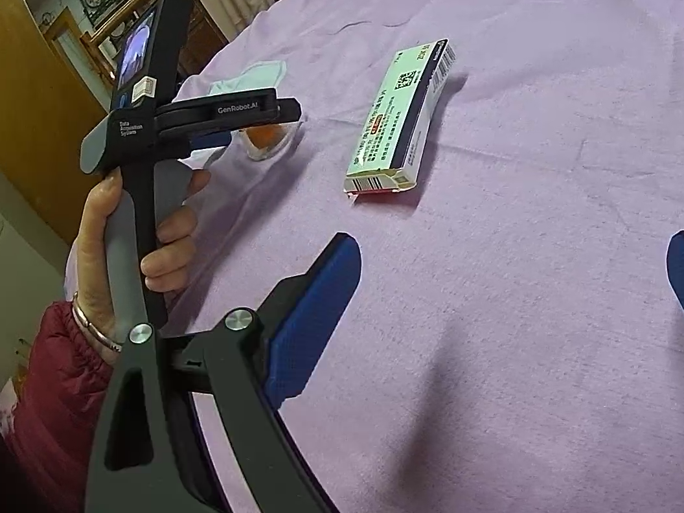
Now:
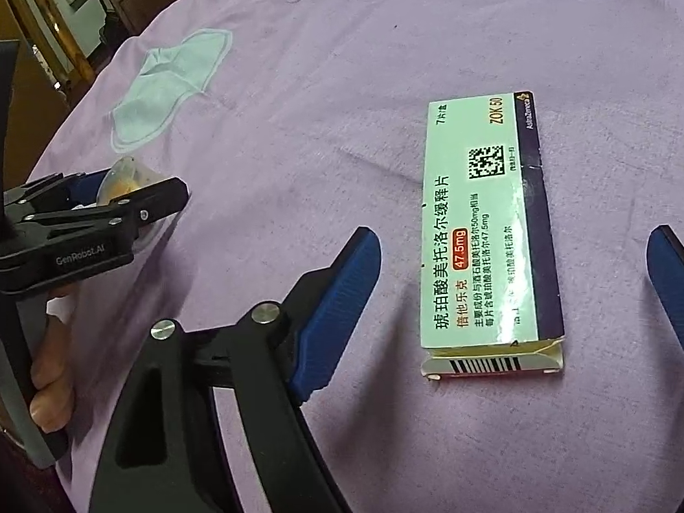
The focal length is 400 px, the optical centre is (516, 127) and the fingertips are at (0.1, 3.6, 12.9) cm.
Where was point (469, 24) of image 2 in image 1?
[473, 33]
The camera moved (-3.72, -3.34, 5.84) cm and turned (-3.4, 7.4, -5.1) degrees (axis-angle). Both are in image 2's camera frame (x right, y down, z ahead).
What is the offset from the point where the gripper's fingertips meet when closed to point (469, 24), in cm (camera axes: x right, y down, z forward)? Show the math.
Same point in image 1: (473, 33)
Lens distortion: small
With the camera's turn undone = (473, 33) rotated by (3.4, -7.4, 5.1) degrees = (429, -1)
Shift in x = 429 - 469 = -40 px
Pixels from centre = 429 - 516 = -87 px
Depth = (focal length * move right - pixels from centre * move ahead) / shift = (400 * (-3.72) - (-87) * 5.84) / (-40) = (-1488 - (-508.08)) / (-40) = -979.92 / (-40) = 24.5 cm
Right of the camera ≈ -3.0 cm
Down from the camera ≈ -6.5 cm
Offset = (right, down, depth) - fingertips = (-3.0, -6.5, 24.5) - (0.1, 3.6, 12.9) = (-3.1, -10.1, 11.6) cm
Would the fingertips close on that exact spot? no
